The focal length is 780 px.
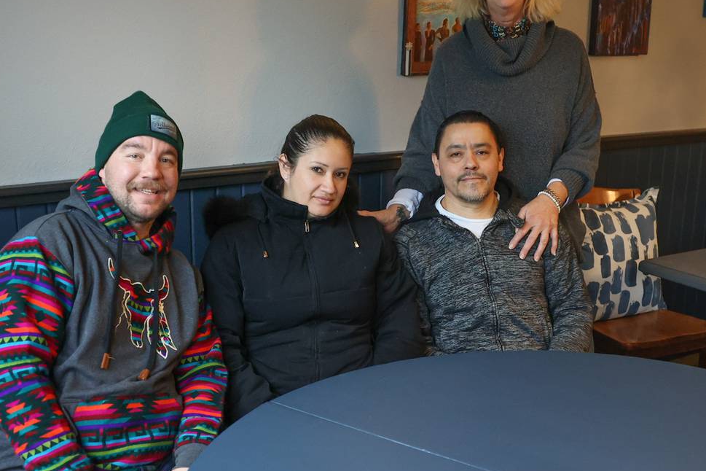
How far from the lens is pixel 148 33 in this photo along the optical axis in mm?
2357

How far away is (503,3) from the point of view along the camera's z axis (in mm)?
2299

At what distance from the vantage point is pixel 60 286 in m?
1.54

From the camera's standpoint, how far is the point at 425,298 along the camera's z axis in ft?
7.33

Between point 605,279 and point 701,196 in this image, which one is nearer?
point 605,279

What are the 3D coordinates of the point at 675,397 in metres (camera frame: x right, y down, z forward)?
(0.62, 0.31, 1.52)

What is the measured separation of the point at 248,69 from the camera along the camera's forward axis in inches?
102

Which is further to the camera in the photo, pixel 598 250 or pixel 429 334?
pixel 598 250

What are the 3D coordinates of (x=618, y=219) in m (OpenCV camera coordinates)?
(1.00, -0.06, 2.99)

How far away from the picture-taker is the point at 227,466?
124cm

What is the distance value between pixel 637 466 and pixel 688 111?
3041mm

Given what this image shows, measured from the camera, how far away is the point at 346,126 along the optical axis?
287 cm

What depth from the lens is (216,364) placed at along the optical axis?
1821 mm

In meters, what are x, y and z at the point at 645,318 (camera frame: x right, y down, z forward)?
(1.08, 0.31, 2.93)

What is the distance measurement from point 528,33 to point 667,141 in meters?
1.74

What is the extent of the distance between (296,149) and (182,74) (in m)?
0.65

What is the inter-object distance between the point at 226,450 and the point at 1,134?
134cm

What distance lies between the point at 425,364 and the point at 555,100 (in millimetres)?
1084

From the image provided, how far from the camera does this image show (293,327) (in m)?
2.01

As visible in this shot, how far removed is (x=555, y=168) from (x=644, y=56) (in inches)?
62.6

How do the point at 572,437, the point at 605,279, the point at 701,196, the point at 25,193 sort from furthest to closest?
the point at 701,196
the point at 605,279
the point at 25,193
the point at 572,437

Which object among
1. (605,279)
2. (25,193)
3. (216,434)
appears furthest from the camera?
(605,279)
